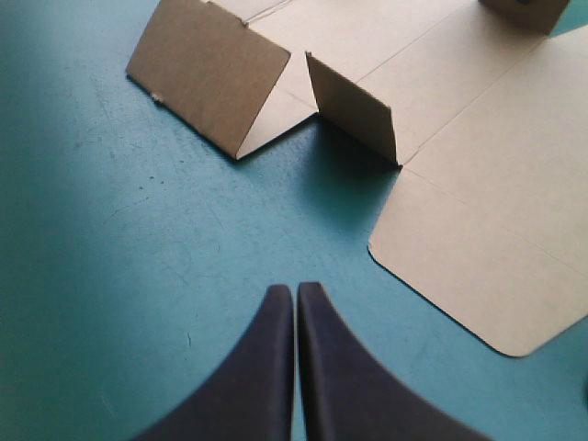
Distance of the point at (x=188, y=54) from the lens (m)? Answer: Around 0.419 m.
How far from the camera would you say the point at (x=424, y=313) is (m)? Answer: 0.309 m from the camera.
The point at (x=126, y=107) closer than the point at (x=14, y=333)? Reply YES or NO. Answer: NO.
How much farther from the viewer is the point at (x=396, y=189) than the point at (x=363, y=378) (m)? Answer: That's about 0.307 m.
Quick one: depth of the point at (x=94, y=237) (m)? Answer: It's about 0.326 m away.
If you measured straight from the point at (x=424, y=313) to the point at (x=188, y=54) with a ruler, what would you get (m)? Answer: About 0.300 m apart.
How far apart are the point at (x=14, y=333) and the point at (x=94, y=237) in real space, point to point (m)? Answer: Estimated: 0.078 m.
